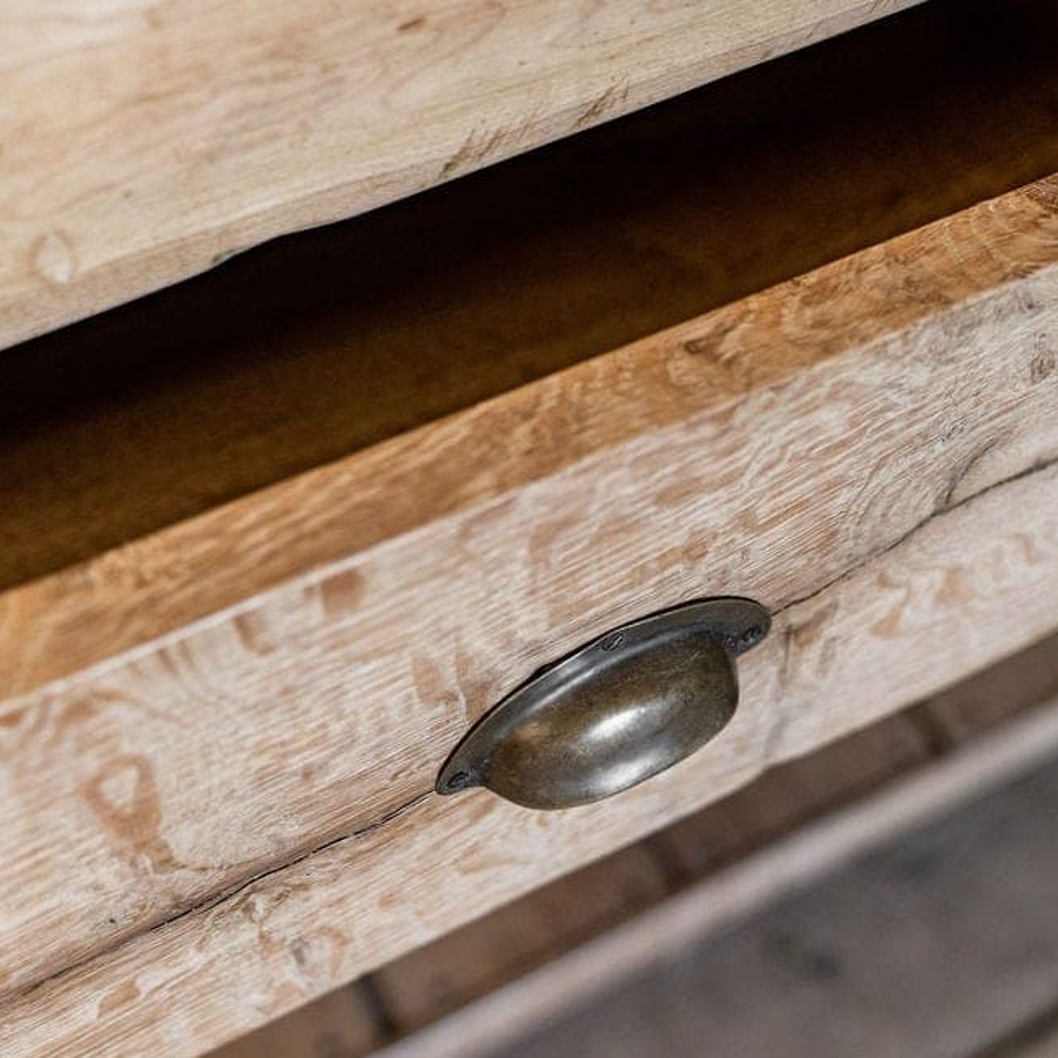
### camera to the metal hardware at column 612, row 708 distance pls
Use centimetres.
56

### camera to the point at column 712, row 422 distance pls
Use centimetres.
50

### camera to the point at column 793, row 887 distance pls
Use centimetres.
81

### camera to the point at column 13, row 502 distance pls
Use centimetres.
56

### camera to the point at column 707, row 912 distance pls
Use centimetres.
79

